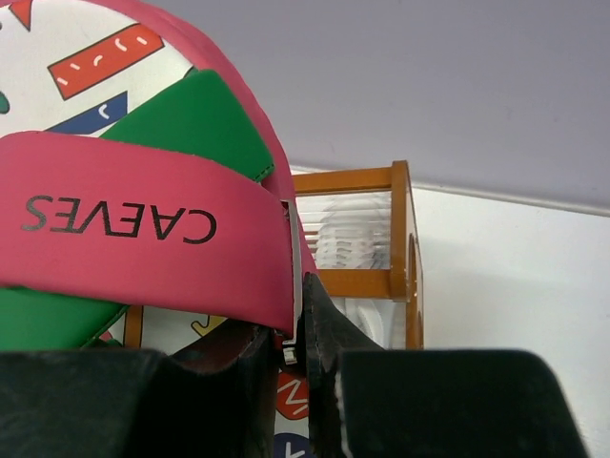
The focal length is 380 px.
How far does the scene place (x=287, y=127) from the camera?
0.593 meters

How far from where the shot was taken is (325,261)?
1.134 feet

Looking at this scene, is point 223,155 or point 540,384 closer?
point 540,384

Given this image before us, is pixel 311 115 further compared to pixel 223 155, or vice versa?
pixel 311 115

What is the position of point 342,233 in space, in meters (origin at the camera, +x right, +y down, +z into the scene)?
(0.034, 0.002, 0.358)

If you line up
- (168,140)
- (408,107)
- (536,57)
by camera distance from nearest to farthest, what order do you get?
(168,140) < (536,57) < (408,107)

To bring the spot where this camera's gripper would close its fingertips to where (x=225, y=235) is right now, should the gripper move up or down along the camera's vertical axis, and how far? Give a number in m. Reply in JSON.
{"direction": "up", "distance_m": 0.018}

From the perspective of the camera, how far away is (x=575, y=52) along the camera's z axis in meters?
0.321

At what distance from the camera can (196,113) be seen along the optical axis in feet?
0.378

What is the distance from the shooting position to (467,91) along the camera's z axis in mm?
403

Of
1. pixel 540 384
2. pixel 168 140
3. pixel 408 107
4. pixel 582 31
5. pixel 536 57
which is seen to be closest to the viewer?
pixel 540 384

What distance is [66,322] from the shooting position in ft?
0.305

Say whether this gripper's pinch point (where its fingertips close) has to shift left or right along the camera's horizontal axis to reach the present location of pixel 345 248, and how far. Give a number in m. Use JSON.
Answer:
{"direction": "right", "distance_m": 0.041}

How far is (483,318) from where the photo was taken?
498 mm

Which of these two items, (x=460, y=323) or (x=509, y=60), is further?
(x=460, y=323)

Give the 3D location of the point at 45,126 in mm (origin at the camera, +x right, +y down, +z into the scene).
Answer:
(-88, -35, 125)

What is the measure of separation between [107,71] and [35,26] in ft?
0.102

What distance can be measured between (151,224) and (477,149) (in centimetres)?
48.1

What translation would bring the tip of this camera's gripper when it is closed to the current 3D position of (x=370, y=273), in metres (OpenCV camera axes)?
(0.050, 0.010, 0.117)

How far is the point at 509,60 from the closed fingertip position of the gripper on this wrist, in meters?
0.333

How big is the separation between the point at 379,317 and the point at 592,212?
39.1 cm

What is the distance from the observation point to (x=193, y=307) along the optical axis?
0.091 metres

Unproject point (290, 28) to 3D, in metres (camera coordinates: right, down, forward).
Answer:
(-0.018, -0.224, 0.411)

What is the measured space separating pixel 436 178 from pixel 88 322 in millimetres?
560

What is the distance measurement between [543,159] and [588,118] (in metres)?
0.085

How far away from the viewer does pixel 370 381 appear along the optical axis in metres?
0.032

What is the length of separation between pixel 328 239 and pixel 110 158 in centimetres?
27.4
